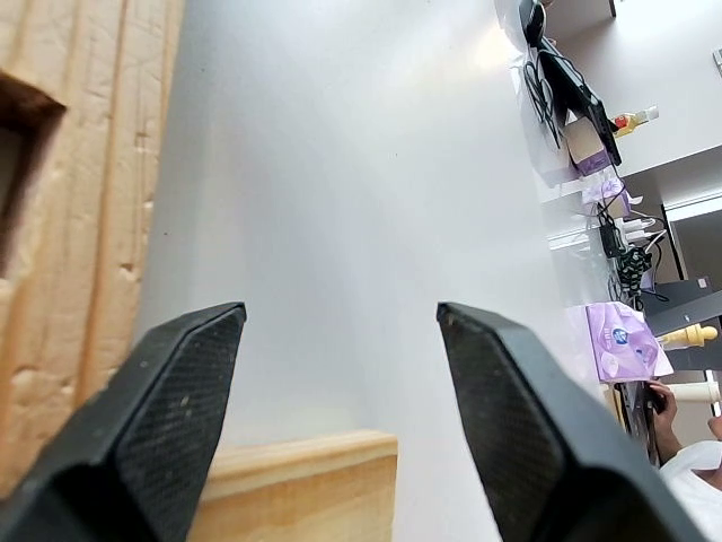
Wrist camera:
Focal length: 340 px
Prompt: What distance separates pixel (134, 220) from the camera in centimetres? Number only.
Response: 7.6

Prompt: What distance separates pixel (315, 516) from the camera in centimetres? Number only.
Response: 10.8

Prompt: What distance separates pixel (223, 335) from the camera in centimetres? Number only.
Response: 8.4

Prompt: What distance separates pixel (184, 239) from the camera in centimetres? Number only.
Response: 10.3

